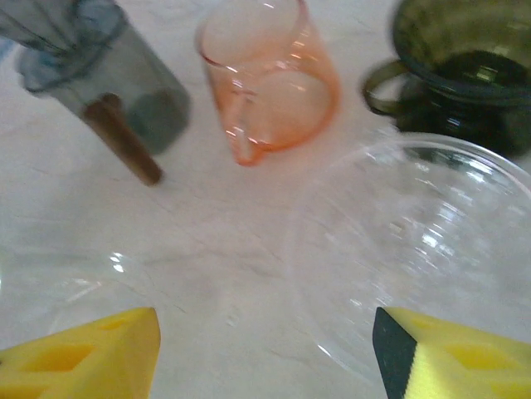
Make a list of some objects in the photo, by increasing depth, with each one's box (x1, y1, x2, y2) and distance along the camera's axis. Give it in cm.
- clear glass bowl: [286, 135, 531, 398]; 20.7 cm
- dark green glass cup: [362, 0, 531, 155]; 21.0 cm
- brown wooden stick: [83, 94, 163, 185]; 21.4 cm
- clear glass bowl: [0, 248, 157, 348]; 27.8 cm
- orange glass cup: [197, 0, 340, 165]; 30.1 cm

